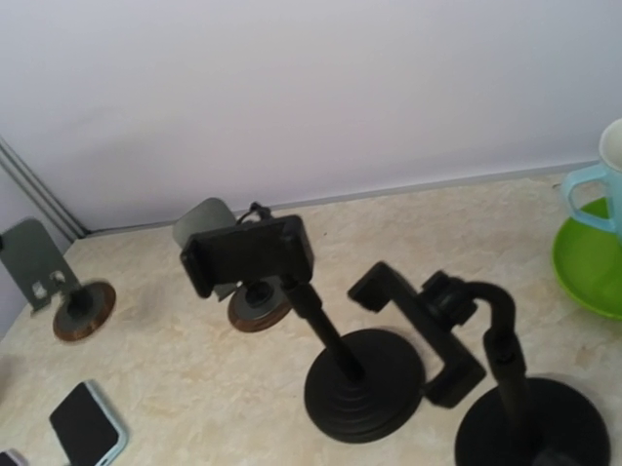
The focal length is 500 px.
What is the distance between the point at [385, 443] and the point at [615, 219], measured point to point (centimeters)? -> 27 cm
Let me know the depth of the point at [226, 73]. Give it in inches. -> 24 in
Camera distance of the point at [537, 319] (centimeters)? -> 41 cm
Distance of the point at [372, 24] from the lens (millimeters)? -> 509 mm
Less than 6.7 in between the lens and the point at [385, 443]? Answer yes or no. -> no
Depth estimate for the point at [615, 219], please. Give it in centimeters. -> 38 cm
